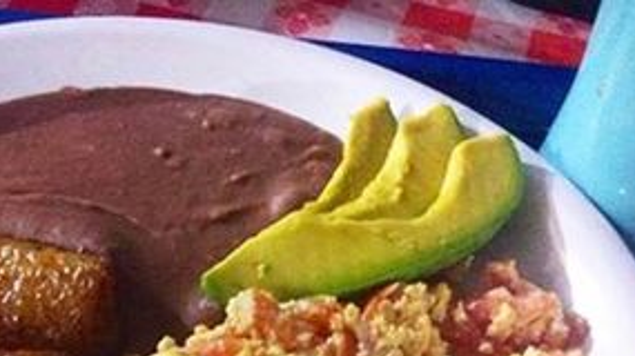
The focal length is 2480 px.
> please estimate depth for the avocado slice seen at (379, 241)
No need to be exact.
Estimated at 63 cm.
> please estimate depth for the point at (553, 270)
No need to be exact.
Estimated at 65 cm.
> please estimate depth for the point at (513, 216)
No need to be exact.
Estimated at 66 cm.
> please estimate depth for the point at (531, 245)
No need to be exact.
Estimated at 65 cm.
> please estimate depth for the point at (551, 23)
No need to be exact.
Estimated at 82 cm.
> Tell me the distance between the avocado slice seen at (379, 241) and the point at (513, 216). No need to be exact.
It's about 5 cm.
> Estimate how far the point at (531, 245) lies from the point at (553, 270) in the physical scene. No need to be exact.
Looks like 1 cm.
